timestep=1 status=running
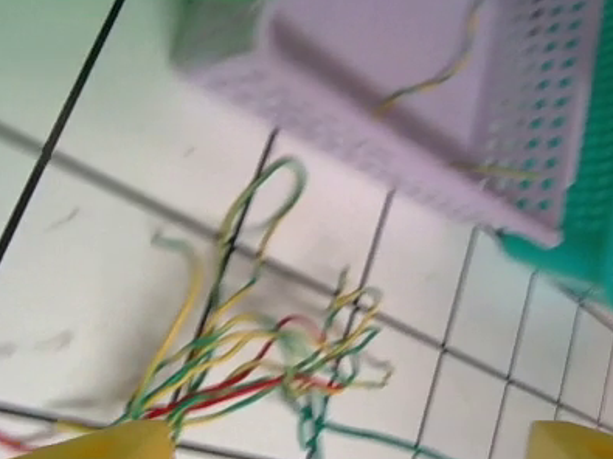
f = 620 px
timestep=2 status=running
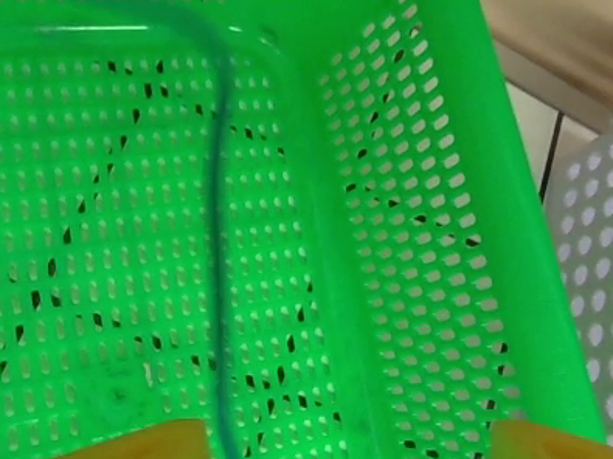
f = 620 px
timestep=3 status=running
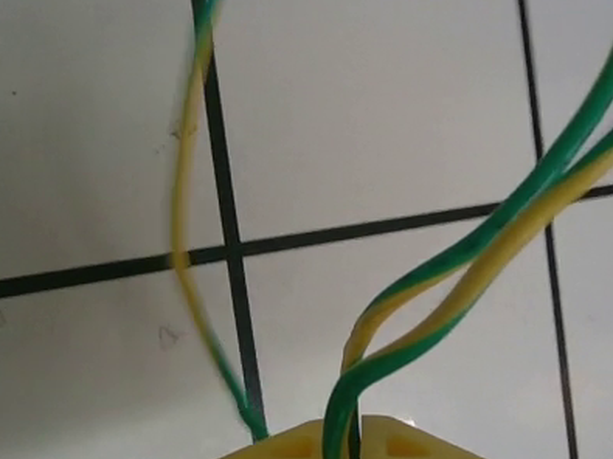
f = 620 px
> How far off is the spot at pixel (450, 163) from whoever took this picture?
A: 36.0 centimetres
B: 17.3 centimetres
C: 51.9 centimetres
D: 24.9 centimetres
B
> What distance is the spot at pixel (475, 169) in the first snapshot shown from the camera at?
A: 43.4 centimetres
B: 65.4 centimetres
A
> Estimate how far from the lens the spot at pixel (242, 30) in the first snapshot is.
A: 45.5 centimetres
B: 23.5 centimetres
B
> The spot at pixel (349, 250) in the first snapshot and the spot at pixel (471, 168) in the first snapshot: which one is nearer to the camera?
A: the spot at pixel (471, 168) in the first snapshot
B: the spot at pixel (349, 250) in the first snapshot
B
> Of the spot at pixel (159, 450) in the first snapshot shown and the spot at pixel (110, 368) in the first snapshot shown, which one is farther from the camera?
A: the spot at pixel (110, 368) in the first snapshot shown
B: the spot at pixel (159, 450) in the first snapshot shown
A
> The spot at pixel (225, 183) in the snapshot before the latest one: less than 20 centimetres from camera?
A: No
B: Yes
A
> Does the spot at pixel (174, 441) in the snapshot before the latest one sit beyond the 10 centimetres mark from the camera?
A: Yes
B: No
B
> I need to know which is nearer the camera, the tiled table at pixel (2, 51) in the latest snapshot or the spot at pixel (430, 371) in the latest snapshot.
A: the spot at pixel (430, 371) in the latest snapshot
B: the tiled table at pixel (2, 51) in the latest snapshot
B
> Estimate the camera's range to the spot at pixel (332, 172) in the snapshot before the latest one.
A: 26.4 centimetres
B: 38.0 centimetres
A
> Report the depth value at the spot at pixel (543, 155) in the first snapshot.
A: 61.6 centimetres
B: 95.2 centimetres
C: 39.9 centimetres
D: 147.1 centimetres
C
